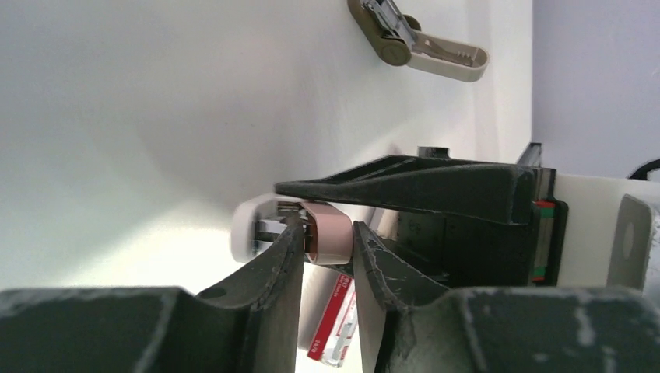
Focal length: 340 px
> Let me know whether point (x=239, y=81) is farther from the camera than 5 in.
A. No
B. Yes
B.
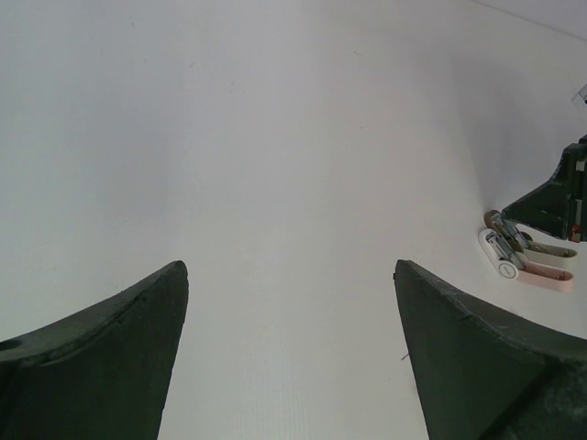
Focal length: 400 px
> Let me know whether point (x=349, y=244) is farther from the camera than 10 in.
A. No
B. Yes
B.
